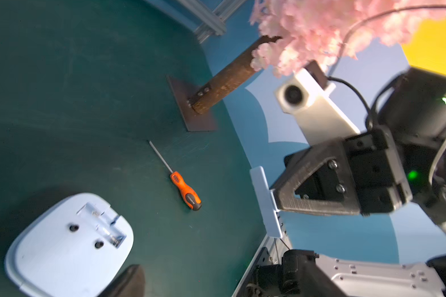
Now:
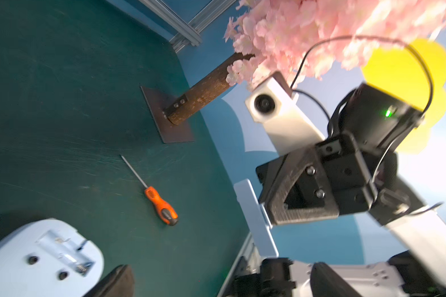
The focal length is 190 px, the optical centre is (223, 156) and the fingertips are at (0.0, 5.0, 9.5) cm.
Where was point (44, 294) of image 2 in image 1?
[84, 259]
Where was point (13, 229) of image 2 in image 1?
[57, 200]
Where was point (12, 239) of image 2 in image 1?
[57, 209]
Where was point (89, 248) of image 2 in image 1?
[121, 222]
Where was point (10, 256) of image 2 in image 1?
[55, 223]
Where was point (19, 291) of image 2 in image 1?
[63, 254]
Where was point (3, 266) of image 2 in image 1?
[50, 230]
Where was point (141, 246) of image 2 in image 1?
[167, 227]
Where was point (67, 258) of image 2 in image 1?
[103, 231]
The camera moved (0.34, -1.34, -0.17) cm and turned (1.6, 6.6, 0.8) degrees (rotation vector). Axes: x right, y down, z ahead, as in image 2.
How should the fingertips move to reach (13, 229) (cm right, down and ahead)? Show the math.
Match in image 1: (57, 200)
Lens distortion: small, but non-square pixels can throw off triangulation
Depth ≈ 19.4 cm
Right of the camera ≈ -21.6 cm
Down from the camera ≈ 6.9 cm
Offset = (right, down, depth) − fingertips = (-21.6, 6.9, 19.4) − (0.0, 5.0, 9.5) = (-21.6, 1.9, 9.9) cm
If I closed now, would that point be between the fingertips? no
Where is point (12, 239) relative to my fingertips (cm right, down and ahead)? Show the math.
Match in image 1: (57, 209)
Lens distortion: small, but non-square pixels can throw off triangulation
Depth ≈ 16.7 cm
Right of the camera ≈ -18.6 cm
Down from the camera ≈ 6.8 cm
Offset = (right, down, depth) − fingertips = (-18.6, 6.8, 16.7) − (0.0, 5.0, 9.5) = (-18.6, 1.8, 7.2) cm
If I closed now, would that point be between the fingertips? no
